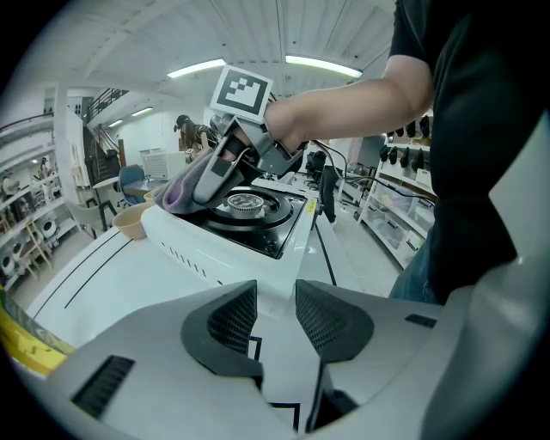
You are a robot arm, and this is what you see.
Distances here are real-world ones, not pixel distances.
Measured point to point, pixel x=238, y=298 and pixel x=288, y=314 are 14.0 cm apart.
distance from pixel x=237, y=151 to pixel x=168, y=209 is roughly 12.7 cm
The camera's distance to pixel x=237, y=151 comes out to 15.5 cm.
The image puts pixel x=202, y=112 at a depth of 312.7 cm.
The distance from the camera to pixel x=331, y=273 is 25.8 cm.
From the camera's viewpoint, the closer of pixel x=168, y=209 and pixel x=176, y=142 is pixel x=168, y=209.
